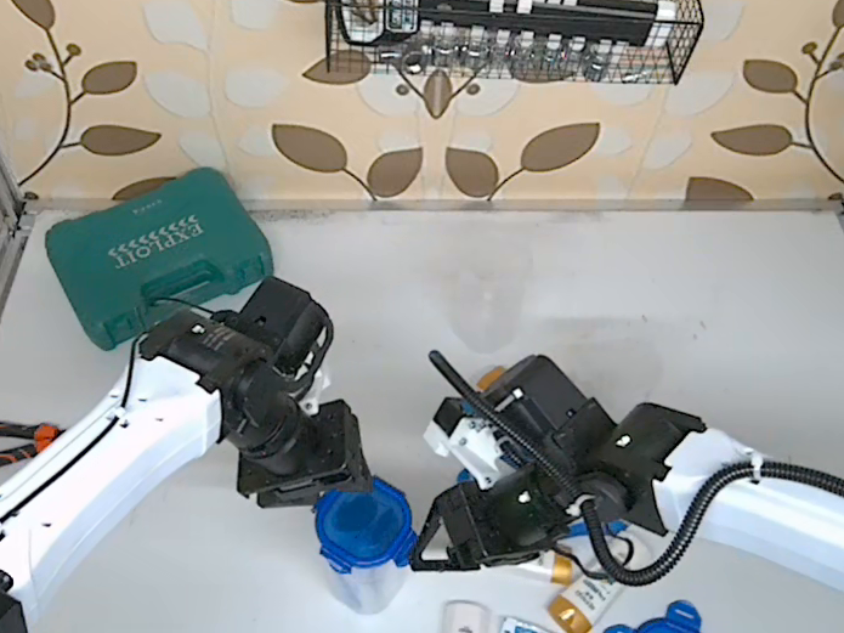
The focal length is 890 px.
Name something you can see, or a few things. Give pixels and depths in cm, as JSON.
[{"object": "green plastic tool case", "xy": [128, 265], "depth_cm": 111.7}, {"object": "orange black side cutters", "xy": [40, 435], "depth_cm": 99.7}]
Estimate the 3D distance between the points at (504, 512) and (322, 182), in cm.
64.1
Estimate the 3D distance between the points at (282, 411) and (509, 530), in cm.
20.9
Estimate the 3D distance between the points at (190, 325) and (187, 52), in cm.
57.5
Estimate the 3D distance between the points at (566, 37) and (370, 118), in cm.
34.4
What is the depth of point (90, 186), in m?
1.256
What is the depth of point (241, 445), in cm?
68.4
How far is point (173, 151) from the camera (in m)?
1.210
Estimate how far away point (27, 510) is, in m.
0.476
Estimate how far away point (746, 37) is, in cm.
106.1
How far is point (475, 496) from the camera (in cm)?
73.8
